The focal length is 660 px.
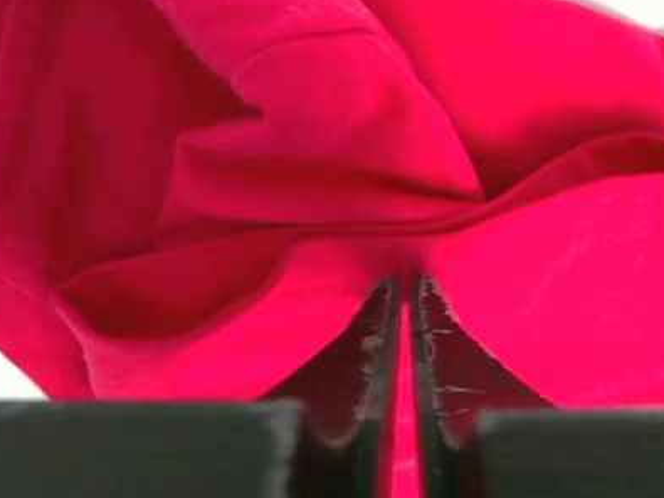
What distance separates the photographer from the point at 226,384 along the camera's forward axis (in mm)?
161

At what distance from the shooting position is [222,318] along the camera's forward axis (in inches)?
5.87

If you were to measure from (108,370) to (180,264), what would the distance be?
0.030 meters

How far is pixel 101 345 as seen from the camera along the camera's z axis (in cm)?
14.8

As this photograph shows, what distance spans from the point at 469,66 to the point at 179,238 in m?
0.076

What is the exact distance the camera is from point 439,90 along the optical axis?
0.483 feet

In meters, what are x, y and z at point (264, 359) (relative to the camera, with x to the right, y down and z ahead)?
(-0.015, 0.026, 0.158)

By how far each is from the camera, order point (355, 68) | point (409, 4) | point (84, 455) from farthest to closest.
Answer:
point (409, 4), point (355, 68), point (84, 455)

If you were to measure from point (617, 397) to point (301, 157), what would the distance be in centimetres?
13.5

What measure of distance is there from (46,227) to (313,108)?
2.54 inches

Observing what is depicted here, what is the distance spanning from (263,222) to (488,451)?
0.371 ft

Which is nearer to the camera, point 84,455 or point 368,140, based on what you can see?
point 84,455

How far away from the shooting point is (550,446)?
0.033 m

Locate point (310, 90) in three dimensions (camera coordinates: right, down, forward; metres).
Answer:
(-0.004, -0.028, 0.116)

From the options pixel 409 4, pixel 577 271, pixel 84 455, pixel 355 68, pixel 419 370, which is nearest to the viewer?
pixel 84 455

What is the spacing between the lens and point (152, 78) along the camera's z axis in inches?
5.40

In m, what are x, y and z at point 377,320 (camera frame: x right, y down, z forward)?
(0.008, 0.012, 0.115)

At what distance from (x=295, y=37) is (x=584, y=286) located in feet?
0.342

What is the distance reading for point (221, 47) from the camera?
10.7cm

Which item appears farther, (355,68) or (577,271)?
(577,271)

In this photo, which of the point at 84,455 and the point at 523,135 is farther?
the point at 523,135

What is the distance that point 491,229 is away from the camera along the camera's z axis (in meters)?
0.149

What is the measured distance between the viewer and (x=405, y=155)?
0.139 metres
